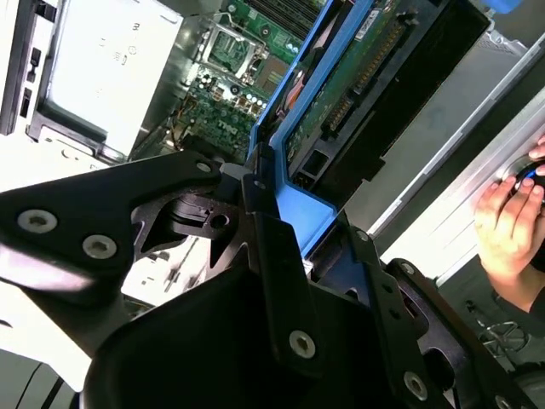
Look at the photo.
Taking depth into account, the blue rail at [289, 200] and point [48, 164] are 10.4 in apart.
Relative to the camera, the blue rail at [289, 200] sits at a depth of 5.3 in.
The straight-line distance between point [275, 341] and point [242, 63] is 15.1 in.
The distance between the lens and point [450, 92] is 13.7 in.
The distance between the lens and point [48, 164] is 11.7 in.
